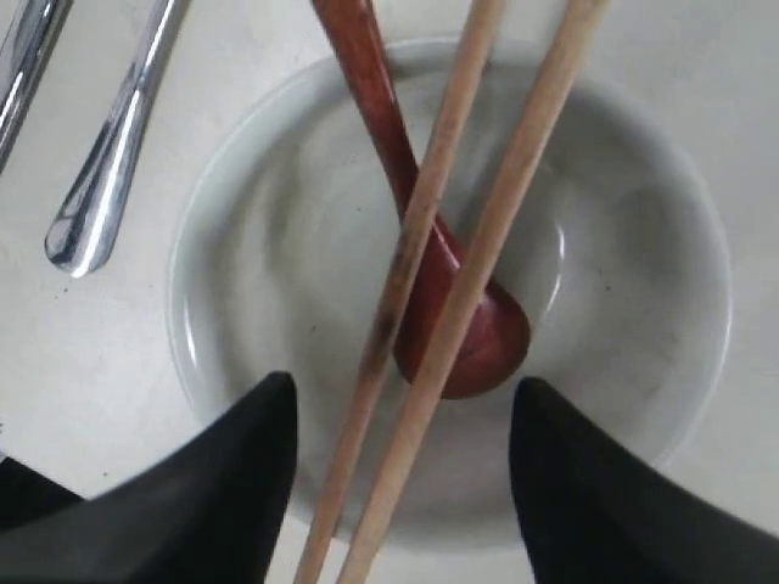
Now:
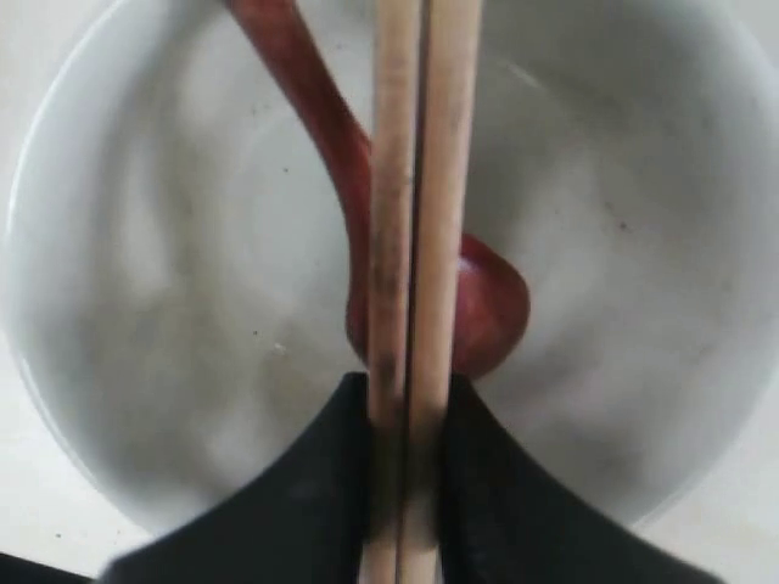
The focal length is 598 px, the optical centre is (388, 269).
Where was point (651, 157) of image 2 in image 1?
[632, 238]
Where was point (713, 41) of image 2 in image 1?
[670, 164]
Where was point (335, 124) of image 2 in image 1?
[409, 181]
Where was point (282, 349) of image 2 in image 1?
[331, 347]
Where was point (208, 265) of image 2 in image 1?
[289, 272]
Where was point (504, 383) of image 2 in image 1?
[502, 402]
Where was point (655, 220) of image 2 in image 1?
[631, 286]
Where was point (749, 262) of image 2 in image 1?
[690, 321]
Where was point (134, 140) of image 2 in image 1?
[267, 172]
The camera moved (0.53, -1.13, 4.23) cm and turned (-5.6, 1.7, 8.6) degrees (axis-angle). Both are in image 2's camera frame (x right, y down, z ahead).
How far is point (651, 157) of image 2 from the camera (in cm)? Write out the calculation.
Match in image 1: (632, 238)
Lens distortion: small
Without the rotation = (632, 238) rotated by (5.6, -1.7, -8.6) degrees = (603, 145)
Shift in x = 603 - 651 = -48 px
Pixels from centre = 603 - 388 = 215 px
Depth = (focal length * move right - pixels from centre * move ahead) / shift = (598 * 0.53 - 215 * 4.23) / (-48) = (316.94 - 909.45) / (-48) = -592.51 / (-48) = 12.3 cm
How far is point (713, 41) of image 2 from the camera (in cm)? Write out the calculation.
Match in image 1: (670, 164)
Lens distortion: small
Without the rotation = (670, 164) rotated by (5.6, -1.7, -8.6) degrees = (632, 64)
Shift in x = 632 - 713 = -81 px
Pixels from centre = 632 - 388 = 244 px
Depth = (focal length * move right - pixels from centre * move ahead) / shift = (598 * 0.53 - 244 * 4.23) / (-81) = (316.94 - 1032.12) / (-81) = -715.18 / (-81) = 8.8 cm
